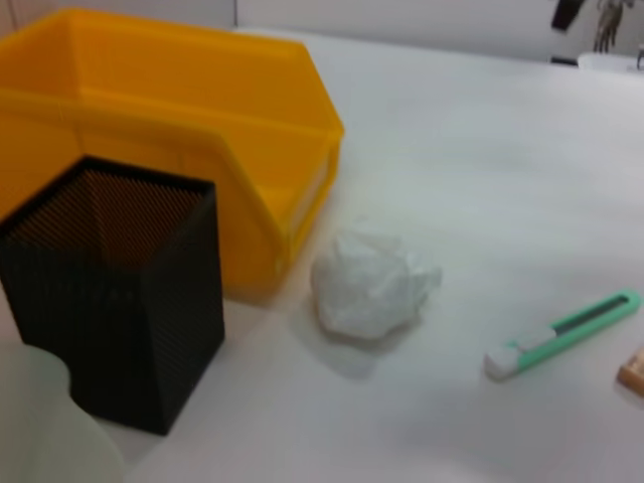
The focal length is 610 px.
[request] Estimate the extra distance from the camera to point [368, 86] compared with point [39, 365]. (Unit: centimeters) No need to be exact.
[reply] ~38 centimetres
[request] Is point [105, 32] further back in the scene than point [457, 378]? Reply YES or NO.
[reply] YES
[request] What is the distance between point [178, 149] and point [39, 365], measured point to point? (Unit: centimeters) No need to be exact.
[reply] ~13 centimetres
